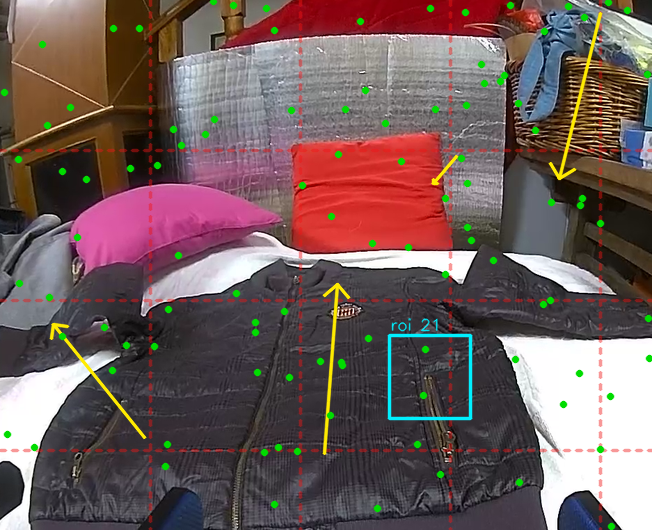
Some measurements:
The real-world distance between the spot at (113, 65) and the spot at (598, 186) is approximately 122.8 centimetres.
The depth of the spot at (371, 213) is 104.7 centimetres.
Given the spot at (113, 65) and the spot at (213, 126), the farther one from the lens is the spot at (213, 126).
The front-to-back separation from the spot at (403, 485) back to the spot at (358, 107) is 88.1 centimetres.
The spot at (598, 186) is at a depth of 73.7 centimetres.
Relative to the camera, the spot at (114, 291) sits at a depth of 59.1 centimetres.
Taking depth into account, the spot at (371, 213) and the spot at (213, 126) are 55.8 centimetres apart.
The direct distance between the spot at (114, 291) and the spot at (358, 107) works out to 84.3 centimetres.
